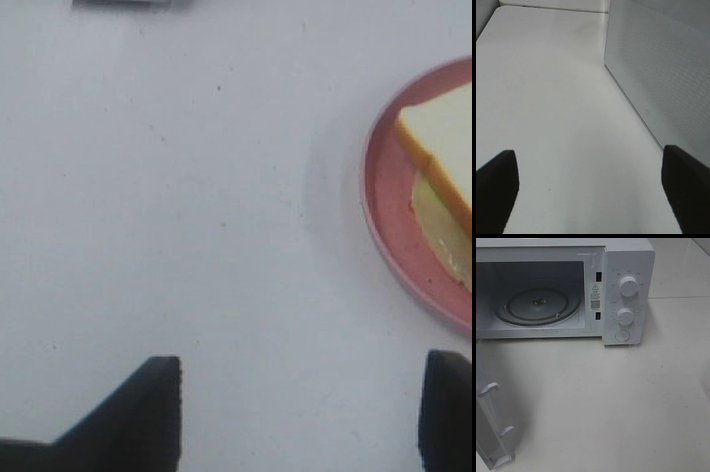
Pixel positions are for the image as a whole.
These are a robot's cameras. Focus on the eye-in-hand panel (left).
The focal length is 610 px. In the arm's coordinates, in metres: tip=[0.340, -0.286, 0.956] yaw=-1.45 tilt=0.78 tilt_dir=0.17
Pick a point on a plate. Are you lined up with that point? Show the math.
Plate: pixel (373, 202)
Going straight down, the gripper lands at: (309, 468)
Offset right in the image ≈ 0.041 m
Offset up in the image ≈ 0.152 m
Image right, in the arm's axes = (cos(yaw), sin(yaw)) = (cos(-1.45), sin(-1.45)) = (0.121, -0.993)
Image up, in the arm's axes = (-sin(yaw), cos(yaw)) = (0.993, 0.121)
Move = offset right × image right + offset up × image up = 0.041 × (0.121, -0.993) + 0.152 × (0.993, 0.121) = (0.156, -0.022) m
Goal = tip + move = (0.340, -0.286) + (0.156, -0.022) = (0.496, -0.308) m
Distance to move = √(0.156² + (-0.022)²) = 0.158 m
Lined up (within 0.02 m)? 0.158 ≥ 0.02, so no
